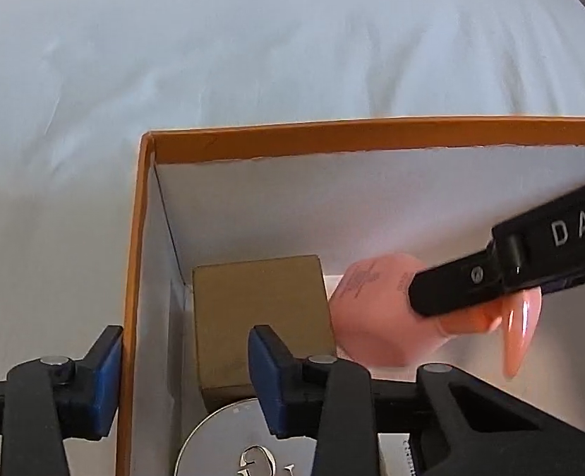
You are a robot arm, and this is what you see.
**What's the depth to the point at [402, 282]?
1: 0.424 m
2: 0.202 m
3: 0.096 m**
2

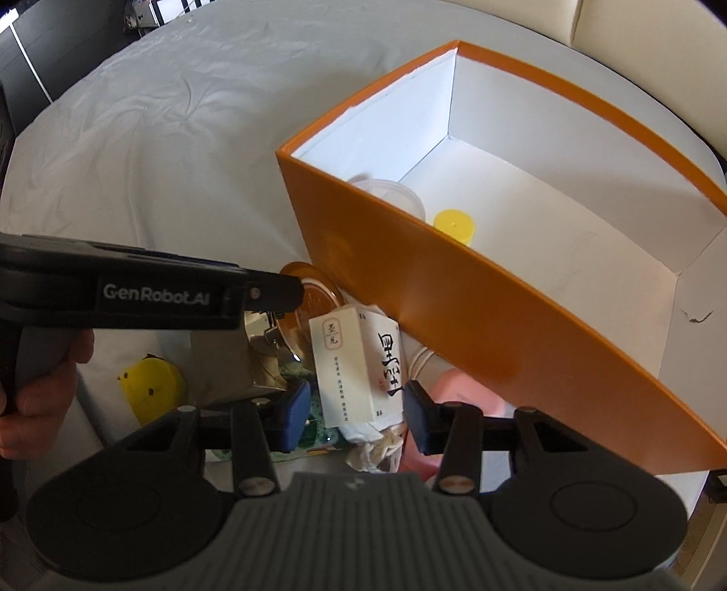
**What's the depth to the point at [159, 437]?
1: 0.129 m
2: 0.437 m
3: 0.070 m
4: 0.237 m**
3

